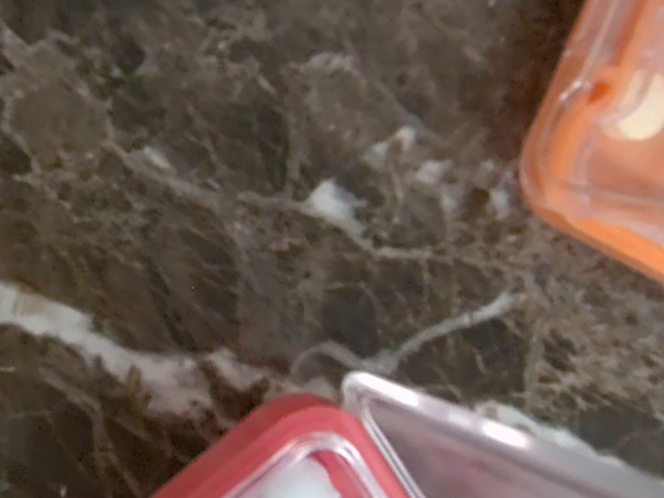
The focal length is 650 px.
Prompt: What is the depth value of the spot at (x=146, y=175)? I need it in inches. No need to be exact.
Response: Somewhere near 4 inches.

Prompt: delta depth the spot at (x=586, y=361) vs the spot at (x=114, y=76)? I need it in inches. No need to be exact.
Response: Around 2 inches, I think.

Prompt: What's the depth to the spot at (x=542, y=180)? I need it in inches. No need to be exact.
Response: That's 5 inches.

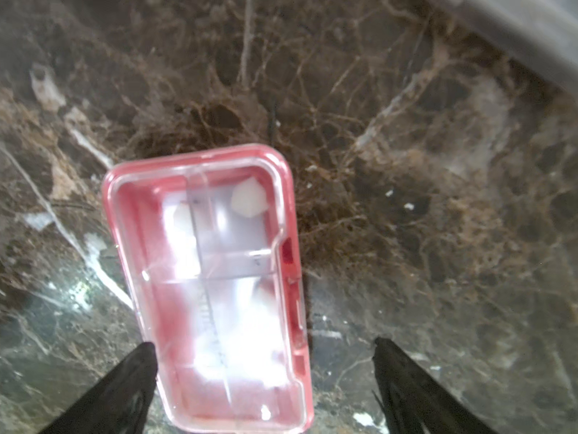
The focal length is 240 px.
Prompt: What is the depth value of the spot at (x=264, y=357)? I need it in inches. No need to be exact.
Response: Somewhere near 4 inches.

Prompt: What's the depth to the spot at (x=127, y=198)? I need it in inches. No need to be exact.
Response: That's 3 inches.

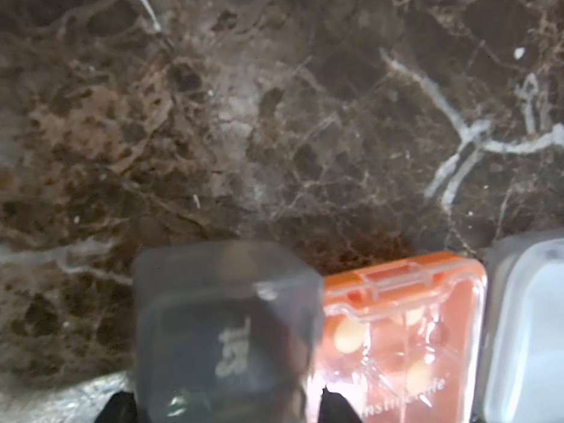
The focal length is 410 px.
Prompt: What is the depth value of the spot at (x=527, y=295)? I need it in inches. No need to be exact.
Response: Somewhere near 6 inches.

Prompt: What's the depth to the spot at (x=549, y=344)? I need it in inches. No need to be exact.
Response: That's 6 inches.

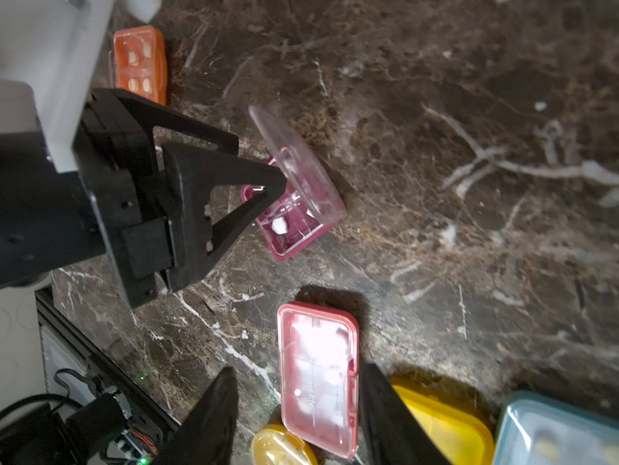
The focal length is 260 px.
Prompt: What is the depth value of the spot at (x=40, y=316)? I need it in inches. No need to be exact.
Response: Somewhere near 20 inches.

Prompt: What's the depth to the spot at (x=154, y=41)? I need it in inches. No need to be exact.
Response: That's 9 inches.

